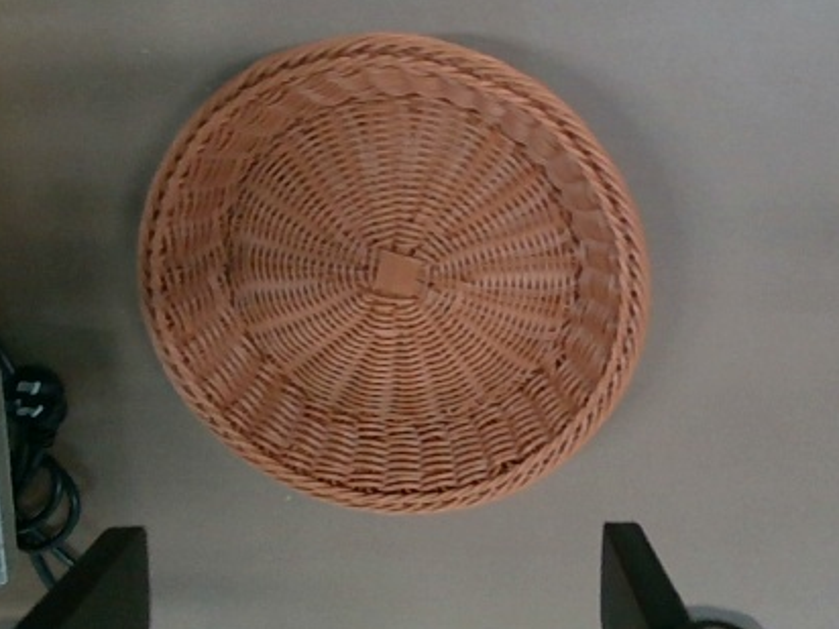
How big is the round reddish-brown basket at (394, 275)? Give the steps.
Physical span ~ 28.7 cm
Edges: (141, 273), (646, 273)
Span in the image = 646 - 141 = 505 px
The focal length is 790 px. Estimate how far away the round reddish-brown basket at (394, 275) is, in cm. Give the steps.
Distance from the camera = focal length * physical span / span in the image = 790 * 28.7 / 505 = 44.9 cm
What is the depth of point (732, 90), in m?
0.463
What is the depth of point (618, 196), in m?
0.425
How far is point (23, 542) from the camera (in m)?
0.554
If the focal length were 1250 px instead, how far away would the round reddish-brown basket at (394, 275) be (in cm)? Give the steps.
Distance from the camera = focal length * physical span / span in the image = 1250 * 28.7 / 505 = 71.0 cm
